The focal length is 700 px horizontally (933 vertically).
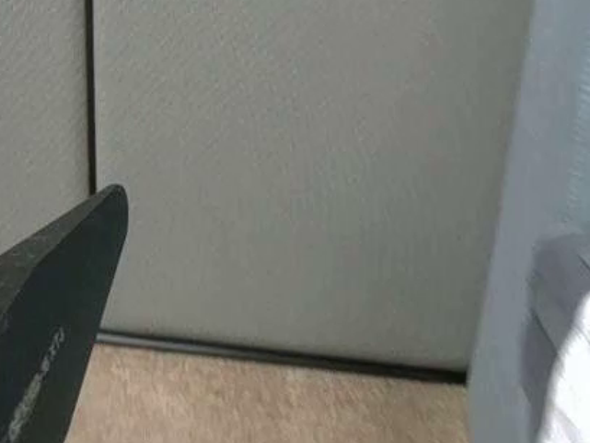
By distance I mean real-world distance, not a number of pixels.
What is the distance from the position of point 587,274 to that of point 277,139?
0.386m

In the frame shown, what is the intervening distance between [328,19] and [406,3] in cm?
6.8

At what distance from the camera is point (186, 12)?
61.7cm

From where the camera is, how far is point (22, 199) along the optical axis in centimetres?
73.5

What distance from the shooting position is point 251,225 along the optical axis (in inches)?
28.58

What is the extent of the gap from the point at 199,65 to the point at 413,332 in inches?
12.37

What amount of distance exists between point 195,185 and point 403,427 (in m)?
0.285

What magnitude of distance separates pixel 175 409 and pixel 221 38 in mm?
286

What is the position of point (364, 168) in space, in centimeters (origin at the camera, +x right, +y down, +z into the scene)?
(6.9, -4.0, 67.9)

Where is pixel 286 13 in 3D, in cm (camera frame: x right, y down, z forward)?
(-0.6, -13.6, 60.9)

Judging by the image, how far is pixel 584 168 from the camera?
44.6cm

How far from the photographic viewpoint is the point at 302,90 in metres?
0.645

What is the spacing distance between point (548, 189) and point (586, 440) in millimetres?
241

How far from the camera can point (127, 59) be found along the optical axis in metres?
0.646

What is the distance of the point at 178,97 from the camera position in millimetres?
662

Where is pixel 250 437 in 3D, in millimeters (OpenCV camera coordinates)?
(-42, 159, 705)

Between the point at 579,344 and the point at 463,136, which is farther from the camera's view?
the point at 463,136

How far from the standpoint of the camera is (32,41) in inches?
25.47

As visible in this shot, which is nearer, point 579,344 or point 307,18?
point 579,344

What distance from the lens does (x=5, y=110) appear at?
68.5 centimetres
